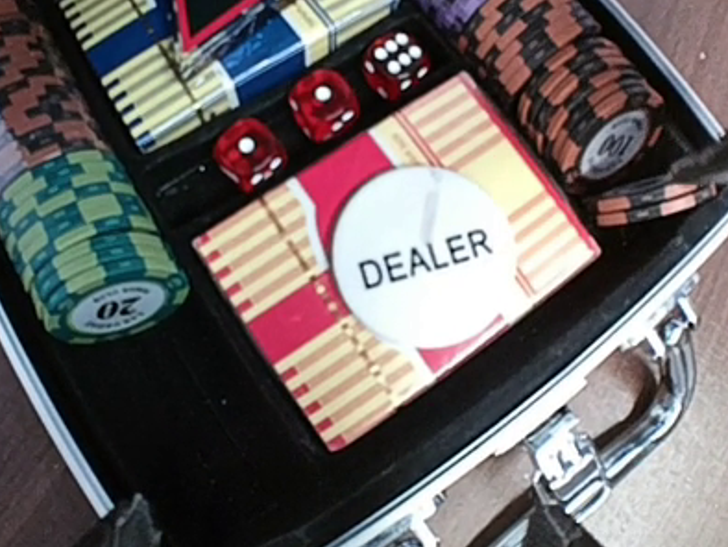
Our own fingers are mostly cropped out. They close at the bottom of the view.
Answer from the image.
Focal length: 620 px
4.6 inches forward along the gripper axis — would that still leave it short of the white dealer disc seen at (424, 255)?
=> Nope.
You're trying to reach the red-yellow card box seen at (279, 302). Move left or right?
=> left
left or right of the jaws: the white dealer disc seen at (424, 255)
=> right
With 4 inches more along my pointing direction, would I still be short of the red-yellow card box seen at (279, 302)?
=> Nope.
